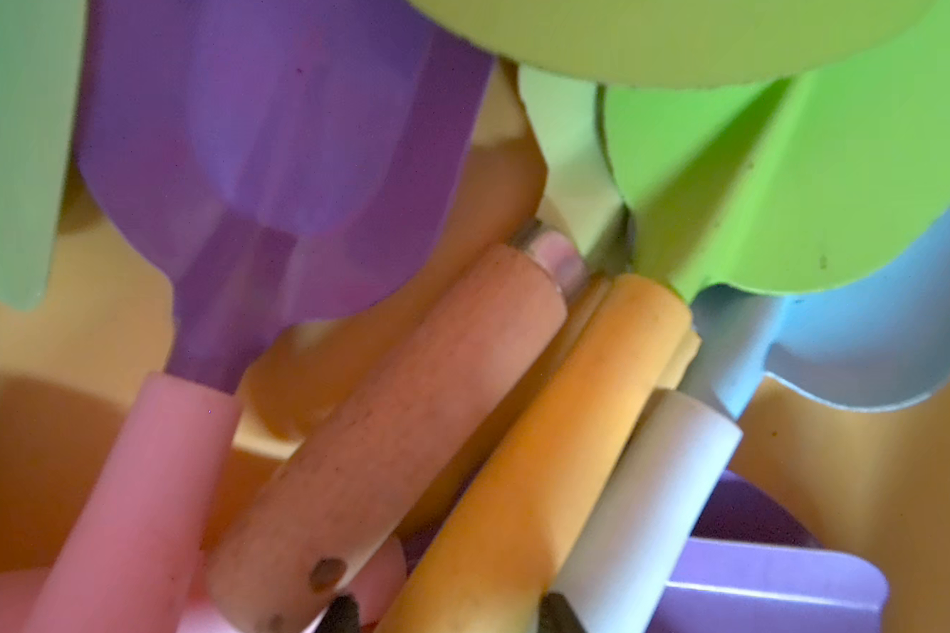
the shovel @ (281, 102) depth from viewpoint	3.4 inches
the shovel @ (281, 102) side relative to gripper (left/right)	Left
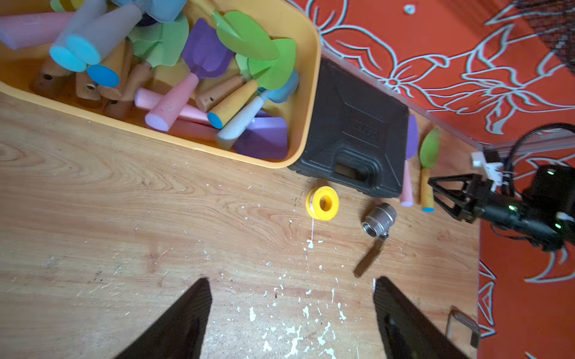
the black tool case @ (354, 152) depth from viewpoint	13.9 inches
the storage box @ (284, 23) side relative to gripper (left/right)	Left
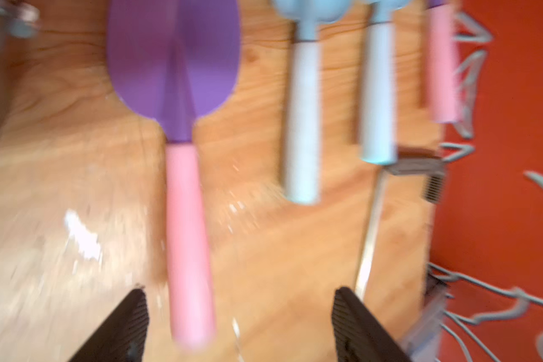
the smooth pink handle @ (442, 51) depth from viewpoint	10.6 inches
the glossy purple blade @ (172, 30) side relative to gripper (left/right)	Left
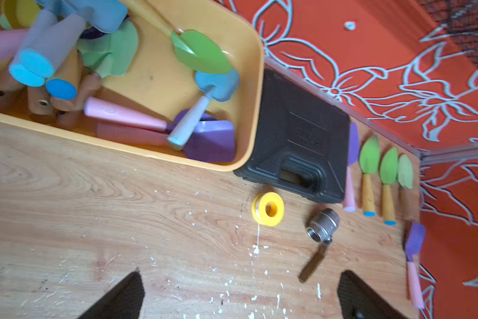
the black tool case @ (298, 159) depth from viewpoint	14.2 inches
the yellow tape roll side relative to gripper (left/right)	Right
